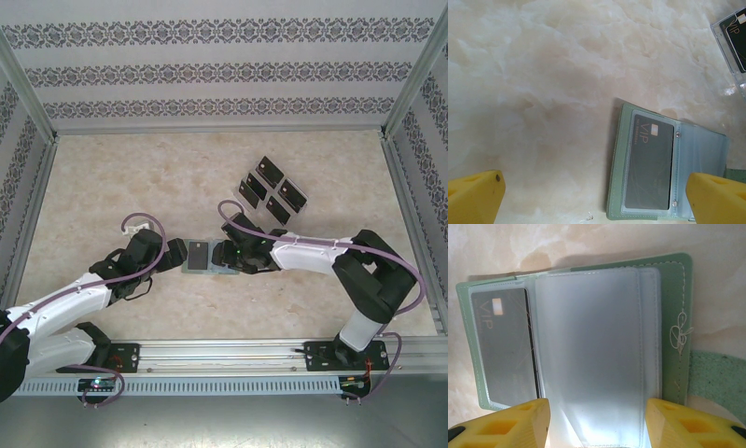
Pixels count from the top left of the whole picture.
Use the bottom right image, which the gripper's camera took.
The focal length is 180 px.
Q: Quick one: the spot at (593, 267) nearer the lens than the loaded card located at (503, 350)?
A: yes
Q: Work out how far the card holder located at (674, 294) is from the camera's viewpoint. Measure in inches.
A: around 3.2 inches
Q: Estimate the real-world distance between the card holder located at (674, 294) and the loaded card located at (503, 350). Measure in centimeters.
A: around 11.4 centimeters
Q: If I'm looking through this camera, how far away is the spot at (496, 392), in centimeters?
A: around 14.3 centimeters
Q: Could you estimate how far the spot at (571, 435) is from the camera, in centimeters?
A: around 11.4 centimeters
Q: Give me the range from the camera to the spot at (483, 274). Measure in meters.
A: around 0.137 meters
